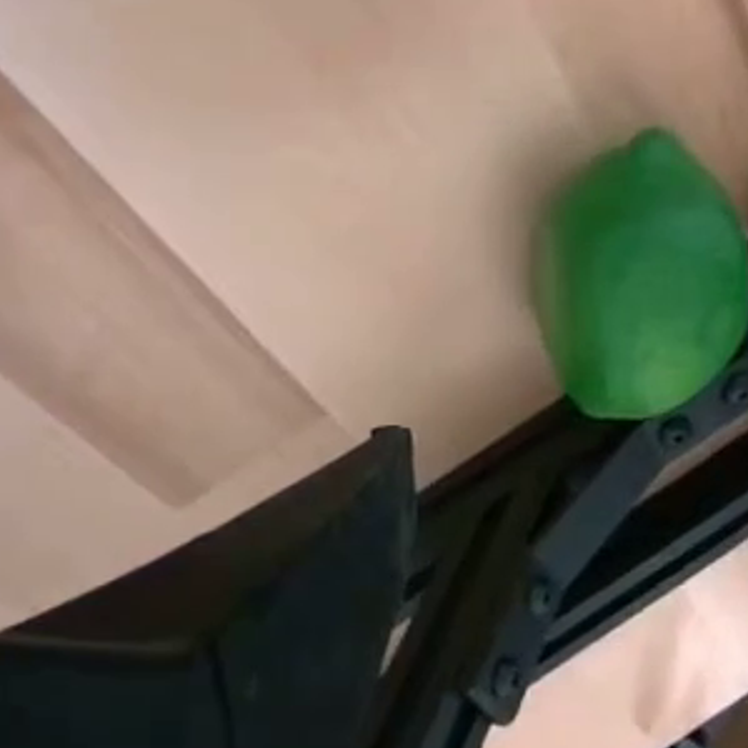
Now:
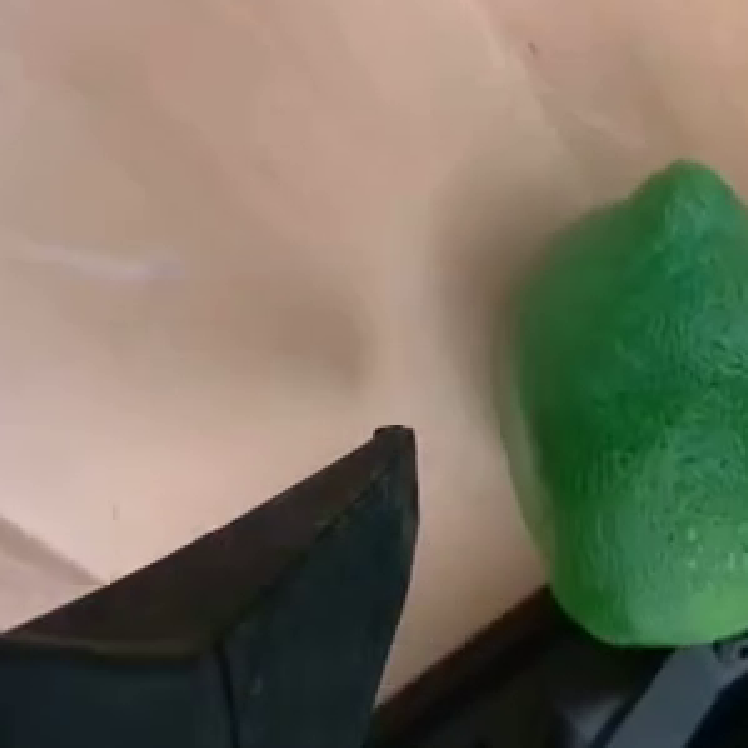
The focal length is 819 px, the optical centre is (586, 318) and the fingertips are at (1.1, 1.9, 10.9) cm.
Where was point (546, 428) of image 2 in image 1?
[569, 267]
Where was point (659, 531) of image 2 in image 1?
[624, 326]
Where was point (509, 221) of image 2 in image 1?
[549, 156]
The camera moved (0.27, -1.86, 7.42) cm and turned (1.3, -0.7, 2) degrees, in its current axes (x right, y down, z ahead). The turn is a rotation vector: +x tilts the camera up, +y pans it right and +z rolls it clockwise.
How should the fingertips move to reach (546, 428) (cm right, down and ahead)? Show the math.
In image 1: (569, 267)
Lens distortion: small
Without the rotation = (569, 267) rotated by (-1.3, 0.7, -2) degrees = (578, 286)
Shift in y = 286 − 428 = -142 px
Pixels from centre = 286 − 318 = -32 px
Depth = (focal length × move down − pixels from centre × move ahead) / shift = (819 × (-1.86) − (-32) × 7.42) / (-142) = (-1523.34 − (-237.44)) / (-142) = -1285.9 / (-142) = 9.1 cm
Right of the camera = (x − centre x) × depth / focal length = (546 − 586) × 9.1 / 819 = -0.4 cm
Down from the camera = (y − centre y) × depth / focal length = (428 − 318) × 9.1 / 819 = 1.2 cm
From the fingertips = (right, down, depth) − fingertips = (-0.4, 1.2, 9.1) − (1.1, 1.9, 10.9) = (-1.5, -0.7, -1.8) cm
Is that point where the fingertips would close? maybe
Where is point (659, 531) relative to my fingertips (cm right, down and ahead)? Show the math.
In image 1: (624, 326)
Lens distortion: small
Without the rotation = (624, 326) rotated by (-1.3, 0.7, -2) degrees = (635, 343)
Shift in y = 343 − 531 = -188 px
Pixels from centre = 343 − 318 = 25 px
Depth = (focal length × move down − pixels from centre × move ahead) / shift = (819 × (-1.86) − 25 × 7.42) / (-188) = (-1523.34 − 185.5) / (-188) = -1708.84 / (-188) = 9.1 cm
Right of the camera = (x − centre x) × depth / focal length = (659 − 586) × 9.1 / 819 = 0.8 cm
Down from the camera = (y − centre y) × depth / focal length = (531 − 318) × 9.1 / 819 = 2.4 cm
From the fingertips = (right, down, depth) − fingertips = (0.8, 2.4, 9.1) − (1.1, 1.9, 10.9) = (-0.3, 0.5, -1.8) cm
Is that point where the fingertips would close? yes
